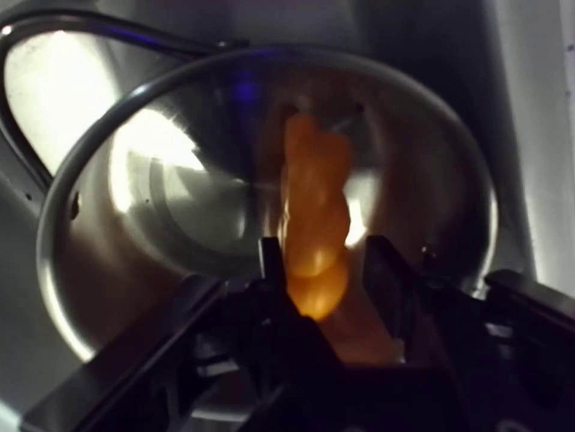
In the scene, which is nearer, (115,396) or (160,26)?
(115,396)

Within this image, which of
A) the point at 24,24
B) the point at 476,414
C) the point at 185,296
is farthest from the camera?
the point at 24,24

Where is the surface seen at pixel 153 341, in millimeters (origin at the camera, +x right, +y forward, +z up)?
(-29, 95, -27)

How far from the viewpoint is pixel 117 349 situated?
3.61 inches

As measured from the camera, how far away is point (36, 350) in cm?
14.8

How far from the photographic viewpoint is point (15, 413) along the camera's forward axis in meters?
0.136

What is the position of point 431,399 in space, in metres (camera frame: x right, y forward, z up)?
(0.026, 0.081, -0.033)

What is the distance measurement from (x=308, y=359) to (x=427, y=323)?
31mm

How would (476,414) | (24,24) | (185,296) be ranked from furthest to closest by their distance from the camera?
(24,24)
(185,296)
(476,414)

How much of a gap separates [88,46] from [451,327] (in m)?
0.147

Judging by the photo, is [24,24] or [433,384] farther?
[24,24]

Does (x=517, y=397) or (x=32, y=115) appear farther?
(x=32, y=115)

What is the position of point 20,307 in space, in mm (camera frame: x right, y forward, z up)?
(-93, 147, -32)

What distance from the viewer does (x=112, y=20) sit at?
14.4cm

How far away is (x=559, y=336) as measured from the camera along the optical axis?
4.10 inches

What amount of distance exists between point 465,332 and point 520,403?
0.020 m

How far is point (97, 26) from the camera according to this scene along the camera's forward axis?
0.144 metres

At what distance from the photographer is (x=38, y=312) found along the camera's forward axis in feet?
0.505

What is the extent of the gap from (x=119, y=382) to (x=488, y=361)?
7.0 centimetres

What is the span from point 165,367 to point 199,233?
3.71 inches

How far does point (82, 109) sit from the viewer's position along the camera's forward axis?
163 millimetres

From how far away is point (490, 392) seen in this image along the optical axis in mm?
79

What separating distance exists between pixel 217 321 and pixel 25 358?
0.268 ft
